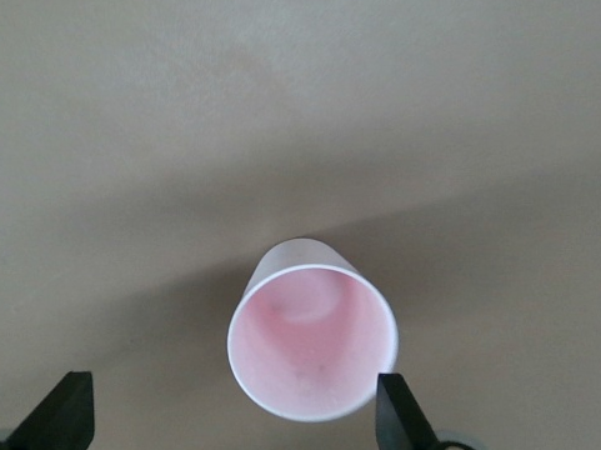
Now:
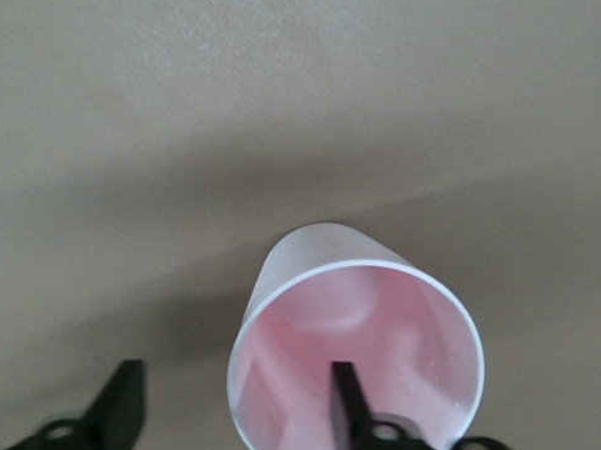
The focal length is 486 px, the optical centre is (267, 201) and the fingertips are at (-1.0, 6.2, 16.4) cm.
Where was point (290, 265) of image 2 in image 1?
[271, 267]
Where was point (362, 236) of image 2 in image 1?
[327, 248]
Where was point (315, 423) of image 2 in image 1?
[293, 381]
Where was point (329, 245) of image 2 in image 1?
[297, 255]
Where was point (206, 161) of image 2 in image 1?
[206, 188]
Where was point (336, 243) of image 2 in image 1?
[302, 253]
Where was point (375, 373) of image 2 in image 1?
[336, 347]
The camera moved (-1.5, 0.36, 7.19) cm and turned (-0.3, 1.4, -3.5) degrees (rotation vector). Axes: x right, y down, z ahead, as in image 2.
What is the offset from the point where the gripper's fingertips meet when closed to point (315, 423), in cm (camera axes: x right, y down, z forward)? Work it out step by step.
In image 1: (293, 381)
Lens distortion: small
With the camera's turn undone = (293, 381) rotated by (0.3, -1.4, 3.5) degrees = (270, 379)
Parallax in x = 270 - 315 = -45 px
Pixels from centre = 270 - 267 = 3 px
Depth = (focal length * move right - pixels from centre * move ahead) / parallax = (486 * (-1.5) - 3 * 7.19) / (-45) = (-729 - 21.57) / (-45) = -750.57 / (-45) = 16.7 cm
Right of the camera = (x - centre x) * depth / focal length = (315 - 267) * 16.7 / 486 = 1.6 cm
Down from the camera = (y - centre y) * depth / focal length = (423 - 201) * 16.7 / 486 = 7.6 cm
From the fingertips = (right, down, depth) - fingertips = (1.6, 7.6, 16.7) - (-1.0, 6.2, 16.4) = (2.6, 1.4, 0.3) cm
Is that point where the fingertips would close? maybe
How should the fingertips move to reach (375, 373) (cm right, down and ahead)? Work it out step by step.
In image 1: (336, 347)
Lens distortion: small
With the camera's turn undone = (336, 347) rotated by (0.3, -1.4, 3.5) degrees = (315, 347)
Parallax in x = 315 - 375 = -60 px
Pixels from centre = 315 - 267 = 48 px
Depth = (focal length * move right - pixels from centre * move ahead) / parallax = (486 * (-1.5) - 48 * 7.19) / (-60) = (-729 - 345.12) / (-60) = -1074.12 / (-60) = 17.9 cm
Right of the camera = (x - centre x) * depth / focal length = (375 - 267) * 17.9 / 486 = 4.0 cm
Down from the camera = (y - centre y) * depth / focal length = (373 - 201) * 17.9 / 486 = 6.3 cm
From the fingertips = (right, down, depth) - fingertips = (4.0, 6.3, 17.9) - (-1.0, 6.2, 16.4) = (5.0, 0.1, 1.5) cm
Is that point where the fingertips would close? no
